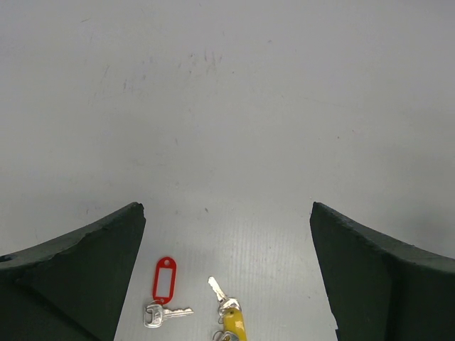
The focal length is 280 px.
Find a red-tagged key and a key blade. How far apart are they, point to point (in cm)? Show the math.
Red-tagged key: pixel (166, 266), depth ~ 31.0 cm
Key blade: pixel (222, 296), depth ~ 31.4 cm
Gap in the image plane ~ 7.2 cm
Depth gap = 31.4 - 31.0 = 0.4 cm
Straight-line distance = sqrt(gap in the image plane**2 + depth gap**2) = sqrt(7.2**2 + 0.4**2) = 7.2 cm
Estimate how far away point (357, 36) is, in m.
0.43
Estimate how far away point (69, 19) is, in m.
0.35
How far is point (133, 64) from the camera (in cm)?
35.3
